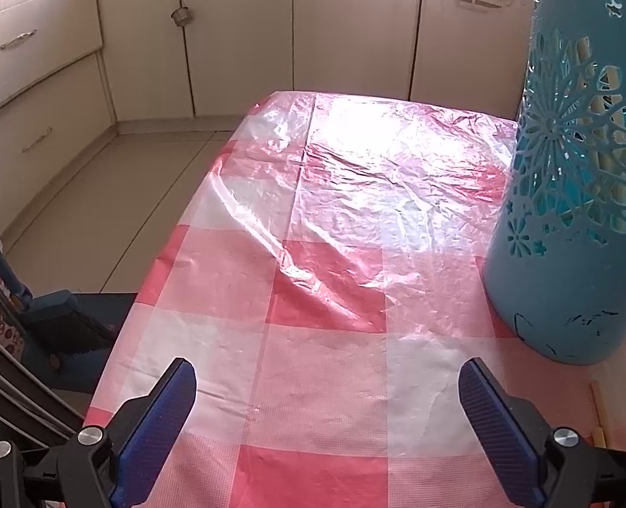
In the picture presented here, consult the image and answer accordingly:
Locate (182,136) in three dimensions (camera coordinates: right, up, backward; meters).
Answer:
(-0.487, 0.437, -1.218)

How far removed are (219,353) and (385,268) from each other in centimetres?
9.3

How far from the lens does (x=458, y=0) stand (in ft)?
2.48

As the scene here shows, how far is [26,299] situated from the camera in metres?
0.40

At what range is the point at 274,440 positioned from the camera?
0.12 m

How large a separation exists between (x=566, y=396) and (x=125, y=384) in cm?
19.6

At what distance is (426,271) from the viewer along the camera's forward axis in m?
0.18

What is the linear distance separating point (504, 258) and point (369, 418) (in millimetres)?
96

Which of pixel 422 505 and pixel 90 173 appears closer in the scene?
pixel 422 505

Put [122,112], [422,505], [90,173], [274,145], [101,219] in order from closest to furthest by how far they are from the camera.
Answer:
[422,505] → [274,145] → [101,219] → [90,173] → [122,112]

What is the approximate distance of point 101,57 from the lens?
1.00m

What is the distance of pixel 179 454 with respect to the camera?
4.34 inches

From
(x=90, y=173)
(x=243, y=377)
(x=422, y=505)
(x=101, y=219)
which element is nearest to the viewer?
(x=422, y=505)

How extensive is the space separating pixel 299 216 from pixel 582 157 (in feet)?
0.50

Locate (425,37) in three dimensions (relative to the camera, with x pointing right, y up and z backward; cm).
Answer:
(32.0, 63.2, -86.3)

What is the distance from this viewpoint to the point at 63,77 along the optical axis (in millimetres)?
852

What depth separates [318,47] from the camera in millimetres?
949

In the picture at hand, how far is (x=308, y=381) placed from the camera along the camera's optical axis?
136mm

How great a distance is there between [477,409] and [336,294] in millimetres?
90

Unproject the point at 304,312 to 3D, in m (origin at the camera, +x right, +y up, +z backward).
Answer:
(-0.004, -0.026, -0.161)

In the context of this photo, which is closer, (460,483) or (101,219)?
(460,483)

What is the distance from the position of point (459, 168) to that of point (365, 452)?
8.77 inches
